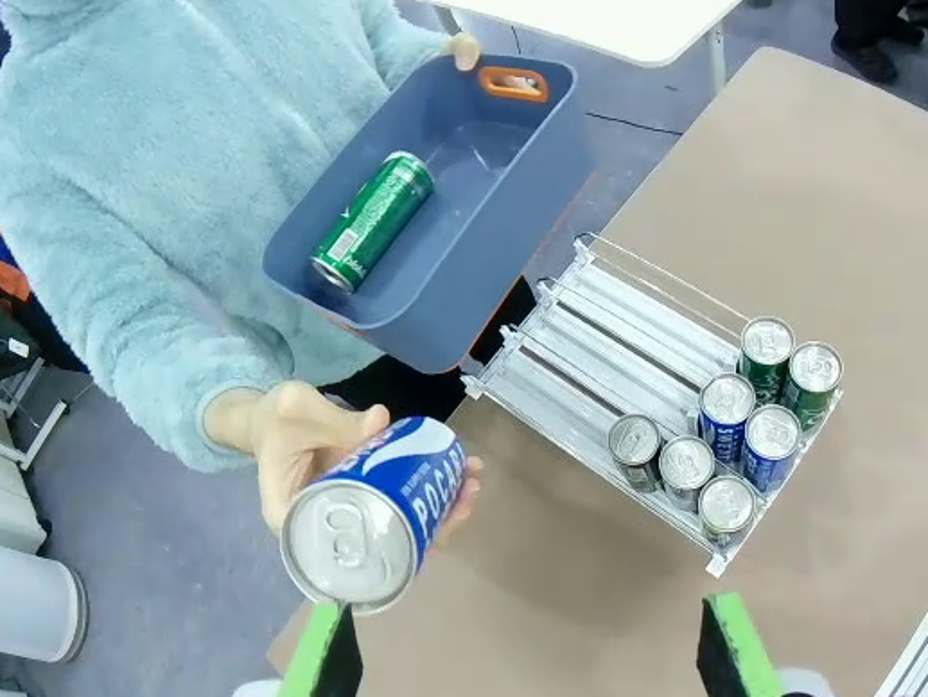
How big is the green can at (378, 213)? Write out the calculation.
True size ≈ 15.3 cm
Endpoints: (327, 279), (420, 160)
Size in the image = √((420 − 327)² + (279 − 160)²) = 151 px
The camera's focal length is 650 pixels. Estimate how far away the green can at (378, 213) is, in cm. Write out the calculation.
Depth = focal length × true size ÷ size in the image = 650 × 15.3 ÷ 151 = 65.9 cm
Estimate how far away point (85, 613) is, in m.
1.829
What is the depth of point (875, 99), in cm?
82.2
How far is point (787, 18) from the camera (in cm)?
210.3
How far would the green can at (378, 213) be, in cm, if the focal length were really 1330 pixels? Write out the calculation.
Depth = focal length × true size ÷ size in the image = 1330 × 15.3 ÷ 151 = 134.8 cm
